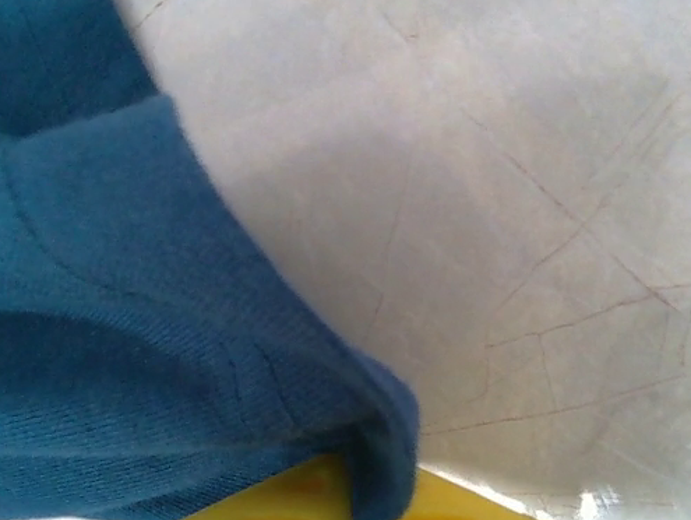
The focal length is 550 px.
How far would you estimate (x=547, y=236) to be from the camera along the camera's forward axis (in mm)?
85

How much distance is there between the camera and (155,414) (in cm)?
10.5

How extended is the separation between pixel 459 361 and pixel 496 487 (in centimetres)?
2.4

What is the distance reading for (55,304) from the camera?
0.108 m

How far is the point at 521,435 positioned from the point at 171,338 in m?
0.066

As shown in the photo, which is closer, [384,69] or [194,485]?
[384,69]

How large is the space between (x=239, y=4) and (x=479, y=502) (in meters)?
0.087

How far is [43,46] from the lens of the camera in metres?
0.109

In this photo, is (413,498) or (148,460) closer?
(413,498)

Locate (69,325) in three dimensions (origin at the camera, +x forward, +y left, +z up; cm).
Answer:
(11.0, 5.6, -1.3)

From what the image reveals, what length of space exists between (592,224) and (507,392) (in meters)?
0.031

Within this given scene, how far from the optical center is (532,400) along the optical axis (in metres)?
0.090

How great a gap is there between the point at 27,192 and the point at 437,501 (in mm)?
90

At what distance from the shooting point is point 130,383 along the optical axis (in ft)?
0.349

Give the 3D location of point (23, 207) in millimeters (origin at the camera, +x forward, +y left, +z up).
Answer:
(102, 60, 10)

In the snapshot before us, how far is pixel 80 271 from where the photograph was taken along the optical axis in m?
0.103

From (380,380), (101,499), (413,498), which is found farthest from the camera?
(101,499)

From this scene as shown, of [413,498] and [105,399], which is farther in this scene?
[105,399]

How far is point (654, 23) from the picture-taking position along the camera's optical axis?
0.246ft

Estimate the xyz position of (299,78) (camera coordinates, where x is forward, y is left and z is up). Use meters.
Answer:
(0.094, 0.008, 0.031)

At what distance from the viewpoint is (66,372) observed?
0.109 meters

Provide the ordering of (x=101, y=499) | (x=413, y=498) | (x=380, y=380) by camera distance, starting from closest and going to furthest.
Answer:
(x=413, y=498), (x=380, y=380), (x=101, y=499)
